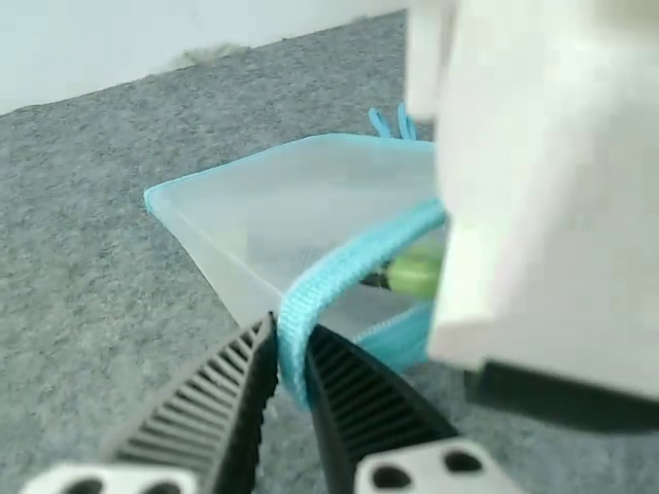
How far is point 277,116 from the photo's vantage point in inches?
13.58

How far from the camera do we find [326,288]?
0.112m

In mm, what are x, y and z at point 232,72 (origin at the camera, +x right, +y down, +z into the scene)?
(-80, -149, 389)

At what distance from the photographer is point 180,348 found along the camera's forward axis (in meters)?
0.230

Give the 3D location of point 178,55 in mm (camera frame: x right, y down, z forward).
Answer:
(-129, -168, 401)

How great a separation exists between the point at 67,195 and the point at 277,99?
0.164 metres

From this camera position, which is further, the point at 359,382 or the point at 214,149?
the point at 214,149

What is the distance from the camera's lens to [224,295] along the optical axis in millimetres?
240

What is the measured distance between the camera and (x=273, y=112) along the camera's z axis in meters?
0.348

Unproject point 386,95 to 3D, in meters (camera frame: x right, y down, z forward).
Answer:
(0.043, -0.115, 0.345)

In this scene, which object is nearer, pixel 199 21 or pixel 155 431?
pixel 155 431

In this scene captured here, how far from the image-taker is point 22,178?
333mm

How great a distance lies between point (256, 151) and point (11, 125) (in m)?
0.216

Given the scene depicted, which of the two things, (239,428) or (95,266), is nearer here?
(239,428)

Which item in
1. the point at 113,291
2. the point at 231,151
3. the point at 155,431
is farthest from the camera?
the point at 231,151

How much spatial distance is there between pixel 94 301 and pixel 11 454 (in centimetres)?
8.2

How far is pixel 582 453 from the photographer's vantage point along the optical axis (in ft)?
0.575

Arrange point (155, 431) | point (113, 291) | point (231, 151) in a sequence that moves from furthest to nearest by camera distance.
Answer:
point (231, 151) > point (113, 291) > point (155, 431)

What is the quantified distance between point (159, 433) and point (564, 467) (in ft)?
0.515

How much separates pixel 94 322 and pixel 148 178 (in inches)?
4.34

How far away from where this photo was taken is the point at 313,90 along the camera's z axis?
36.0cm

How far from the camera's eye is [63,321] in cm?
25.2
